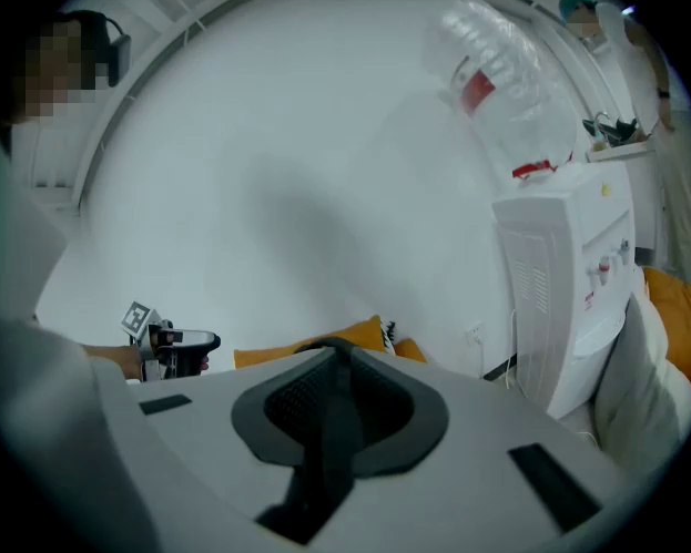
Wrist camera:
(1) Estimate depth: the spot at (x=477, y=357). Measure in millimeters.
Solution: 558
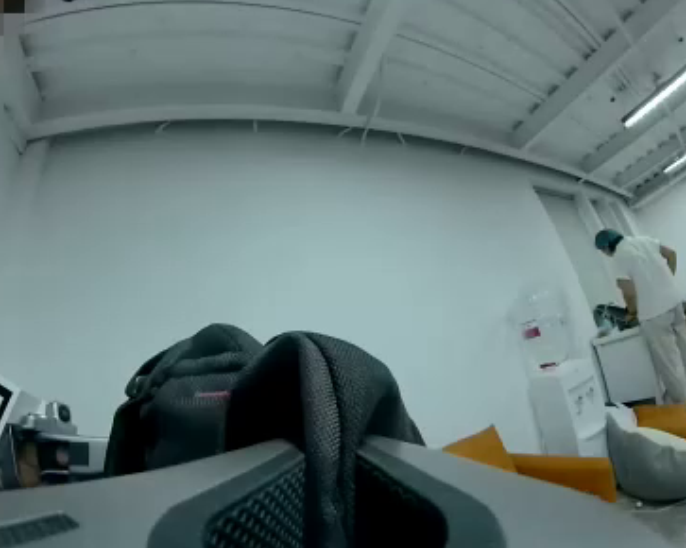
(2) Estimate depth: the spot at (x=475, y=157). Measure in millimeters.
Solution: 2453
